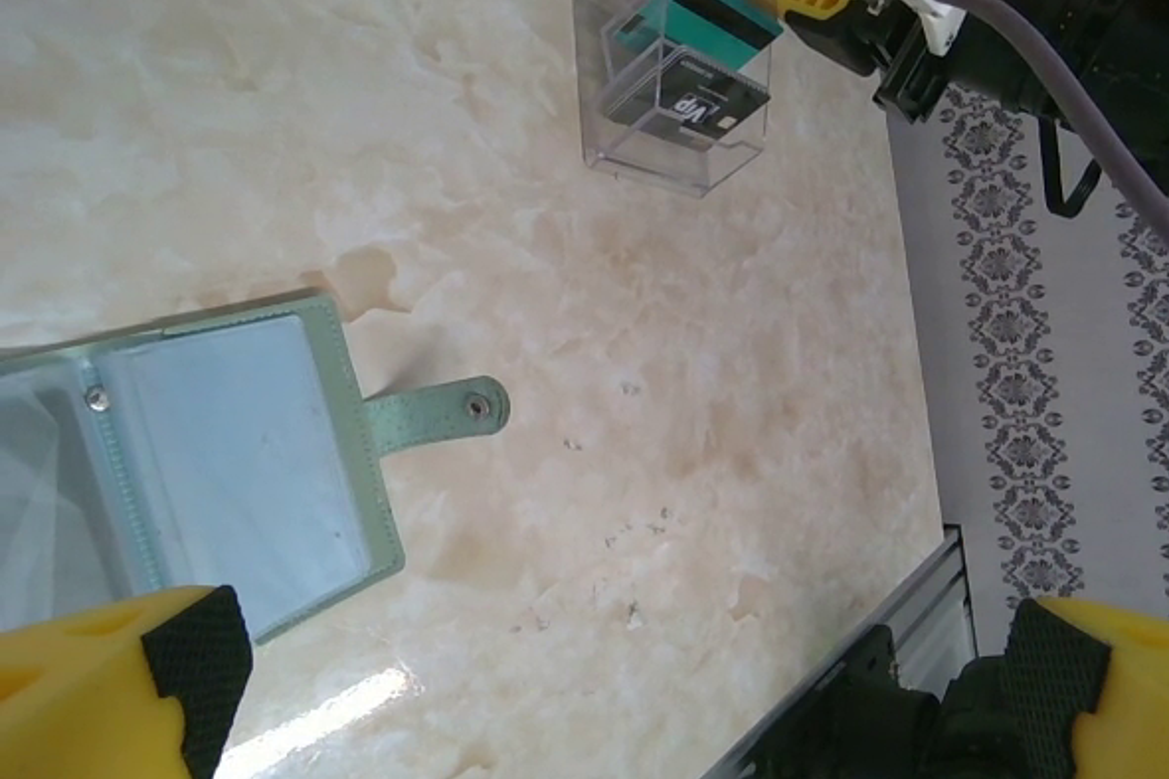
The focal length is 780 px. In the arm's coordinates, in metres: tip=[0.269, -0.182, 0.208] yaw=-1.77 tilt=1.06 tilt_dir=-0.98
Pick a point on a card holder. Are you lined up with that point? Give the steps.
Card holder: pixel (220, 437)
Spot straight below the gripper: (90, 561)
Error right in the picture ≈ 0.031 m
Error up in the picture ≈ 0.036 m
Picture right, in the arm's axes = (cos(yaw), sin(yaw)) = (cos(-1.77), sin(-1.77)) = (-0.198, -0.980)
Picture up, in the arm's axes = (-sin(yaw), cos(yaw)) = (0.980, -0.198)
Move = error right * picture right + error up * picture up = 0.031 * (-0.198, -0.980) + 0.036 * (0.980, -0.198) = (0.029, -0.038) m
Target = tip + move = (0.269, -0.182) + (0.029, -0.038) = (0.298, -0.220) m
Length of the move = sqrt(0.029^2 + (-0.038)^2) = 0.048 m
Lined up (within 0.02 m)? 0.048 >= 0.02, so no
